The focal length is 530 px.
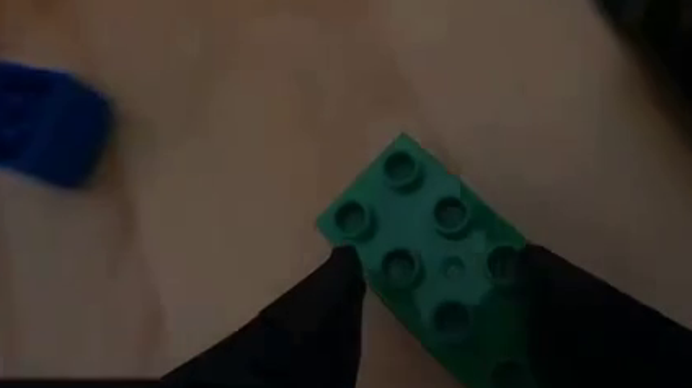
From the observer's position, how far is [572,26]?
5.18 inches

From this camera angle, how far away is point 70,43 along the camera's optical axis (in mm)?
187

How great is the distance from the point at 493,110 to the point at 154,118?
10.2 centimetres

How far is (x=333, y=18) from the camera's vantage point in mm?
156

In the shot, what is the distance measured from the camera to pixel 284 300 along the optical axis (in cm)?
8.1

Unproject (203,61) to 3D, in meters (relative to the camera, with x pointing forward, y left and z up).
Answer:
(0.167, 0.043, 0.041)

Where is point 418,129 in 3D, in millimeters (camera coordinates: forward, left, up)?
(138, -19, 17)

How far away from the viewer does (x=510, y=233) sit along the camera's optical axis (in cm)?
11.3

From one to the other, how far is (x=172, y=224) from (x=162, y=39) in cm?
6.2

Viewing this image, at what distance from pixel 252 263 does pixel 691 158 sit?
0.111 meters

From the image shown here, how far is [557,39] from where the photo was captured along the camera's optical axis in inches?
5.20

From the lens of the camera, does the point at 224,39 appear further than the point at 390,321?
Yes

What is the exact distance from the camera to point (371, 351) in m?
0.127

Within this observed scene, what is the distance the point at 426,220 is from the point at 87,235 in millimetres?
105

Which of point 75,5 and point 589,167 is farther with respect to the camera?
point 75,5

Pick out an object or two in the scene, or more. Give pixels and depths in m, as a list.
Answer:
- green brick [436,271]: 0.114 m

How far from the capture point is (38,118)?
156mm

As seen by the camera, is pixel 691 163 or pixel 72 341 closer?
pixel 691 163
